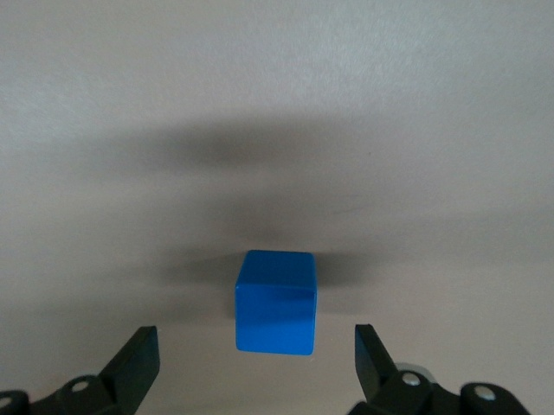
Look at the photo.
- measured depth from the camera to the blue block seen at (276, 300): 20.7 centimetres.
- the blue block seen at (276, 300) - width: 5.1 centimetres.
